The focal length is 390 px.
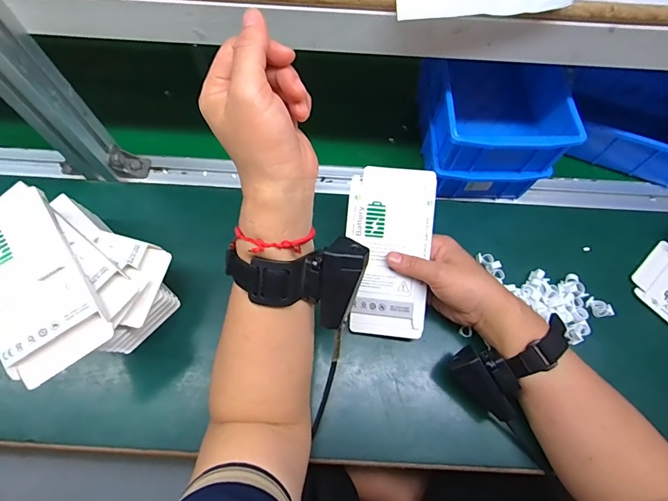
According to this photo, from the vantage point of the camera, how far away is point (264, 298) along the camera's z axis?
28.6 centimetres

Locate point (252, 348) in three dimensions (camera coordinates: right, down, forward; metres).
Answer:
(-0.062, 0.074, 0.297)

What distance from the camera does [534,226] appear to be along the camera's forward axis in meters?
0.478

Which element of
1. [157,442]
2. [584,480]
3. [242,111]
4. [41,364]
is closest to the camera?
[242,111]

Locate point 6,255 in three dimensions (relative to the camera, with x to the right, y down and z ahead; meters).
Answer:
(-0.269, 0.004, 0.322)

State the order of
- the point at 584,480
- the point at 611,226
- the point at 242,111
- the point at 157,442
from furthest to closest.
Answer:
the point at 611,226 → the point at 157,442 → the point at 584,480 → the point at 242,111

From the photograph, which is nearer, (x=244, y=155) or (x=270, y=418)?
(x=244, y=155)

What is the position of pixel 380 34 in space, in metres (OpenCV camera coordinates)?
(0.040, -0.186, 0.338)

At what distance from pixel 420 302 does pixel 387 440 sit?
0.140 m

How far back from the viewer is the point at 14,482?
3.106 feet

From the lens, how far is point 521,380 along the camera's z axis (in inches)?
14.34

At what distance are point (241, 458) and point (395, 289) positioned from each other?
210 millimetres

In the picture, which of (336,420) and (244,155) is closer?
(244,155)

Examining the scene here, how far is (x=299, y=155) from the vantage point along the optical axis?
266 mm

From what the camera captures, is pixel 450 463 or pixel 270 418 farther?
pixel 450 463

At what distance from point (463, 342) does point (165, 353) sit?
31.9cm

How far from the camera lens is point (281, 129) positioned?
0.803 ft

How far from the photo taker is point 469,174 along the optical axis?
0.433m

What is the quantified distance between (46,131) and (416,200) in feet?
1.266

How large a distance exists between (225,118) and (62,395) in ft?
1.081

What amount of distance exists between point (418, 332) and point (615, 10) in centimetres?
31.7

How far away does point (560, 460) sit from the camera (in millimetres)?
351

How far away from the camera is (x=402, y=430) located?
39.1 cm
